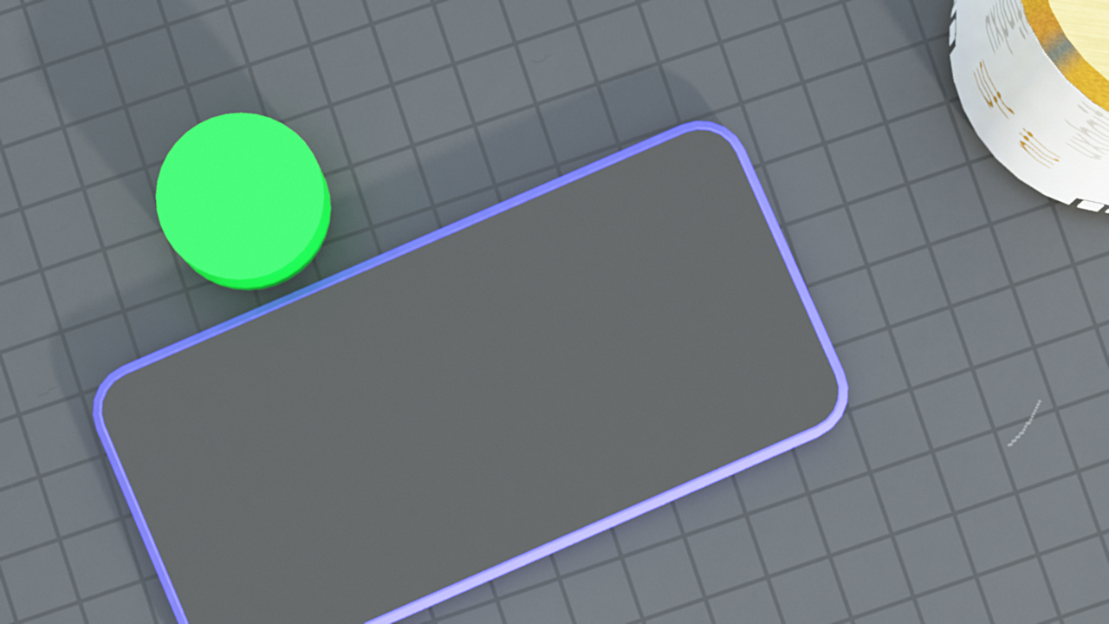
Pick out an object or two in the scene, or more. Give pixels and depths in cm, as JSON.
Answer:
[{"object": "phone", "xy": [476, 394], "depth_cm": 72.4}]

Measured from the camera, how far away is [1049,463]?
0.731m

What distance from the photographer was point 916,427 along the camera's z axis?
73.2cm

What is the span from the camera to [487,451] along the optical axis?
72.3 centimetres

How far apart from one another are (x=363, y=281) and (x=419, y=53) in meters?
0.052

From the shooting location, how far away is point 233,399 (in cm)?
72.4

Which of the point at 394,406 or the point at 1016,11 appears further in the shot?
the point at 394,406

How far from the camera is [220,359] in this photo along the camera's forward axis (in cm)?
72.5

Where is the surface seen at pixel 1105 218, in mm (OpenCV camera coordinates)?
(119, -20, 736)

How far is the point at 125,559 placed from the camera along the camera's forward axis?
28.71 inches

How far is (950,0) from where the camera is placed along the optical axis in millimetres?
741

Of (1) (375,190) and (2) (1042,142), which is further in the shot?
(1) (375,190)

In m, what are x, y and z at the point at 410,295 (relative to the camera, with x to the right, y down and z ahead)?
(-0.031, -0.004, 0.727)

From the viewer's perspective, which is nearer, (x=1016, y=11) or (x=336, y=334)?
(x=1016, y=11)

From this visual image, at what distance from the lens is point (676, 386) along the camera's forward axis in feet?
2.377

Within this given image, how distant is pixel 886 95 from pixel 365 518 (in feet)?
0.475

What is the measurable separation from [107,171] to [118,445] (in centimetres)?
6.0

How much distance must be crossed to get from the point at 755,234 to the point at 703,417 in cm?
4.1
